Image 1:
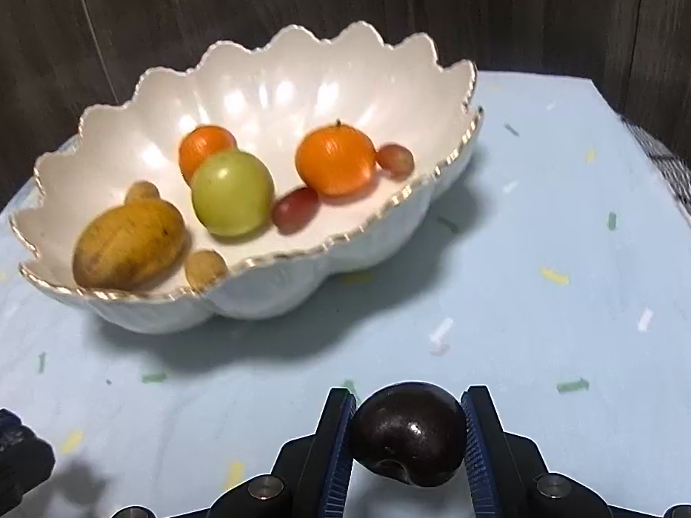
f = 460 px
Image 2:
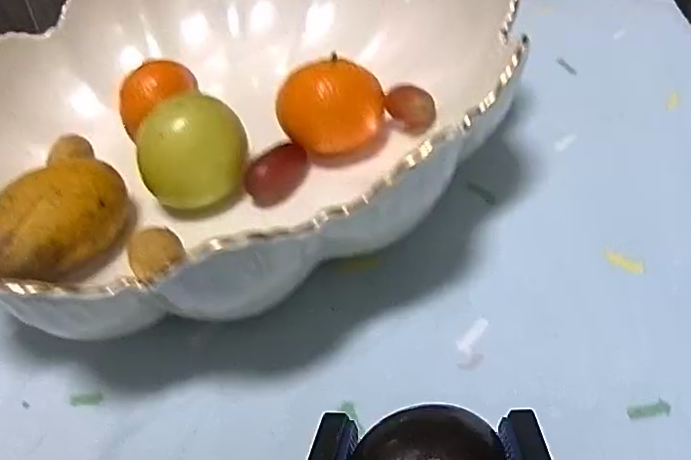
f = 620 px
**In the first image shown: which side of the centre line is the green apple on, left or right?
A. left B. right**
A.

